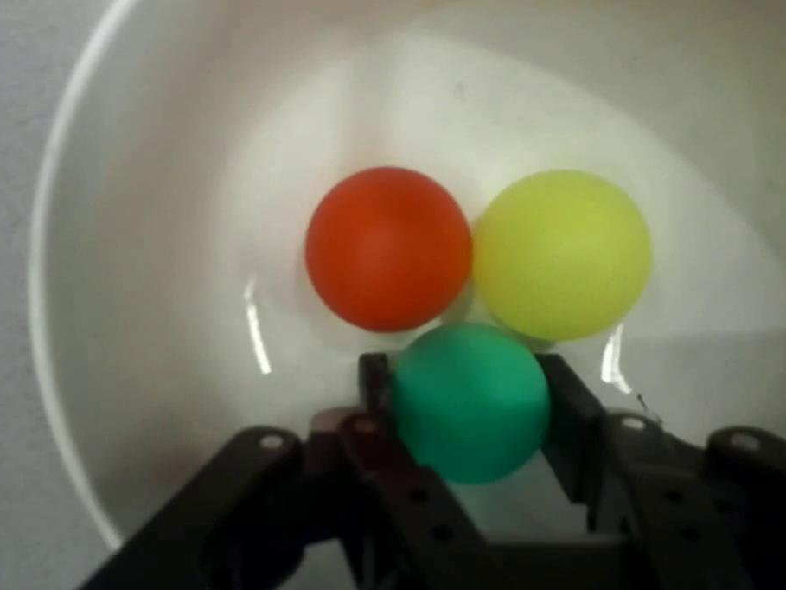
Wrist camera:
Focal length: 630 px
Would you mind estimating how wide the red ball at <389, 250> is? Use a full sentence.
For the red ball at <389, 250>, the width is 4.0 cm.

Measure the straight-line distance from the green ball at <471, 406> to the yellow ball at <563, 255>. Use a full sentence.
The green ball at <471, 406> and the yellow ball at <563, 255> are 3.9 cm apart.

